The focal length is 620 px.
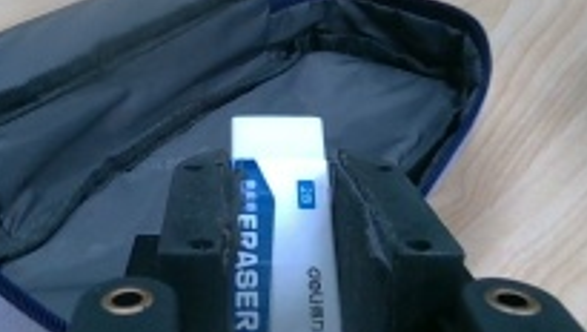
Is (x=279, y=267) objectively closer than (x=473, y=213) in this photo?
Yes

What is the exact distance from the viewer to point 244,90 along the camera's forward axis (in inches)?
10.91

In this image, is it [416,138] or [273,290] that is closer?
[273,290]

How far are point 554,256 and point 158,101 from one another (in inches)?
6.38

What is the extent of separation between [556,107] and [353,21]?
0.10 m

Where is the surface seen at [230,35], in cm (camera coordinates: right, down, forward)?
(-2.8, -5.7, 27.0)

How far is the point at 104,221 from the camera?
0.22 metres

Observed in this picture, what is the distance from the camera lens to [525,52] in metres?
0.34

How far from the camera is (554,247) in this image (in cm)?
24.1

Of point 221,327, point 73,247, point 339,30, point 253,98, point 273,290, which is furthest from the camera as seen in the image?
point 339,30

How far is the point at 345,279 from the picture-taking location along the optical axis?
0.314 ft

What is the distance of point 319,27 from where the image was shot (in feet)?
1.00

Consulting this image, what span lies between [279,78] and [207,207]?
8.19 inches

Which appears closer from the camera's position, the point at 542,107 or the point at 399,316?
the point at 399,316

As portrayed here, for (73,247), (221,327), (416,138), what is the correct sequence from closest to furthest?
(221,327)
(73,247)
(416,138)

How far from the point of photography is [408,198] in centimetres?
9.0

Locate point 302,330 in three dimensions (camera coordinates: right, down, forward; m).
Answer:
(0.001, 0.025, 0.094)

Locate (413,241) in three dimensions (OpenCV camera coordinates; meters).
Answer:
(0.014, 0.009, 0.078)

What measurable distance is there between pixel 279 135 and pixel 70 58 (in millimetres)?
124

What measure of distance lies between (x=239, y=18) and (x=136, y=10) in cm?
4.6

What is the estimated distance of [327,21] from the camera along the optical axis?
0.998 ft

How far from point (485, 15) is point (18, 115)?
268mm

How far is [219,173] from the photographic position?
0.319ft
